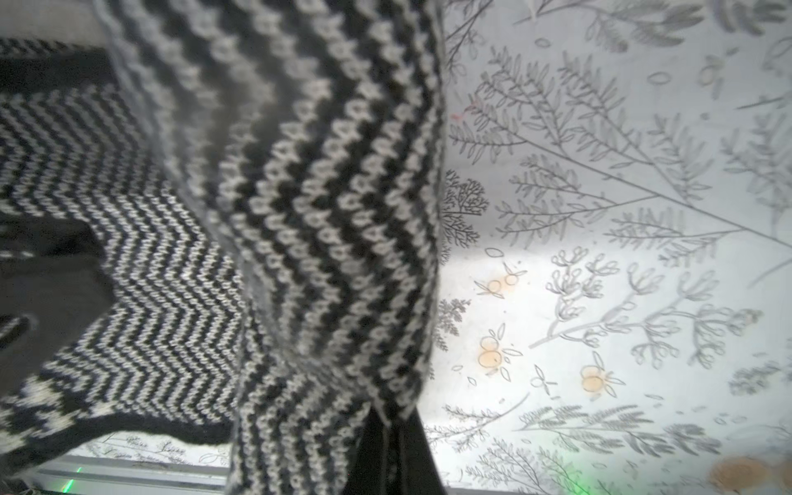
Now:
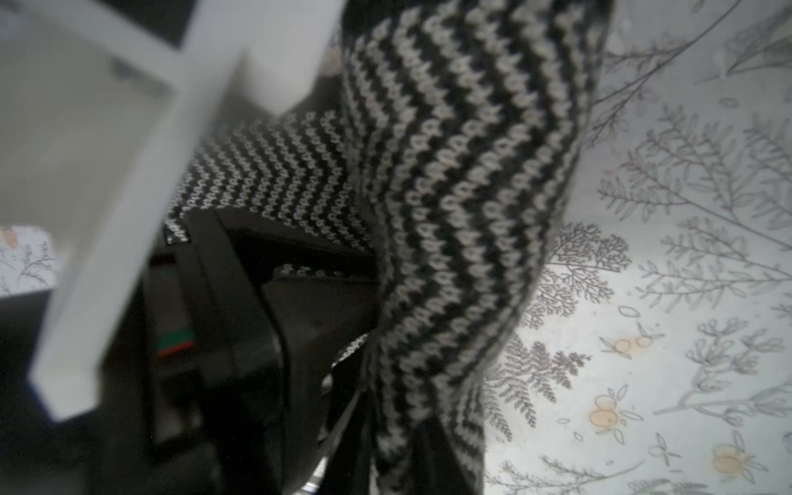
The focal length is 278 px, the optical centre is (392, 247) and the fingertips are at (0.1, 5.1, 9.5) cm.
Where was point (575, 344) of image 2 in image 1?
[455, 290]
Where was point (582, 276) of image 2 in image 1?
[449, 223]
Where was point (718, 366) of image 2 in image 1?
[573, 294]
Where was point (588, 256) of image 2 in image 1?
[451, 202]
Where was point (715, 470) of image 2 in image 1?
[584, 391]
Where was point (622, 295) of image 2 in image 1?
[486, 238]
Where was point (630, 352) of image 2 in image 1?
[501, 291]
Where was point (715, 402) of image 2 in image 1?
[575, 328]
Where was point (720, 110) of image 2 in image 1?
[537, 50]
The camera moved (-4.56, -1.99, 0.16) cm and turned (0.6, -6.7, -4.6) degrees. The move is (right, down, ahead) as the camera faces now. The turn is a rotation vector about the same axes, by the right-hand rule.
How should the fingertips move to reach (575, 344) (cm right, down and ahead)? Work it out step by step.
Same point in image 1: (455, 290)
Lens distortion: small
With the camera's turn undone = (455, 290) rotated by (-0.6, 6.7, 4.6) degrees = (486, 301)
Shift in x = 486 - 575 = -89 px
Pixels from centre = 486 - 392 = 94 px
Depth = (focal length × move right - pixels from centre × move ahead) / shift = (278 × (-4.56) - 94 × 0.16) / (-89) = (-1267.68 - 15.04) / (-89) = -1282.72 / (-89) = 14.4 cm
Right of the camera ≈ 9.5 cm
Down from the camera ≈ 4.7 cm
From the fingertips = (right, down, depth) - fingertips = (9.5, 4.7, 14.4) - (0.1, 5.1, 9.5) = (9.4, -0.4, 4.9) cm
Between the fingers? no
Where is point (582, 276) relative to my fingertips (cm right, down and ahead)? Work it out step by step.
Same point in image 1: (449, 223)
Lens distortion: small
With the camera's turn undone = (449, 223) rotated by (-0.6, 6.7, 4.6) degrees = (485, 231)
Shift in x = 485 - 582 = -97 px
Pixels from centre = 485 - 392 = 93 px
Depth = (focal length × move right - pixels from centre × move ahead) / shift = (278 × (-4.56) - 93 × 0.16) / (-97) = (-1267.68 - 14.88) / (-97) = -1282.56 / (-97) = 13.2 cm
Right of the camera = (x - centre x) × depth / focal length = (582 - 392) × 13.2 / 278 = 9.0 cm
Down from the camera = (y - centre y) × depth / focal length = (276 - 247) × 13.2 / 278 = 1.4 cm
From the fingertips = (right, down, depth) - fingertips = (9.0, 1.4, 13.2) - (0.1, 5.1, 9.5) = (8.9, -3.7, 3.7) cm
Between the fingers? no
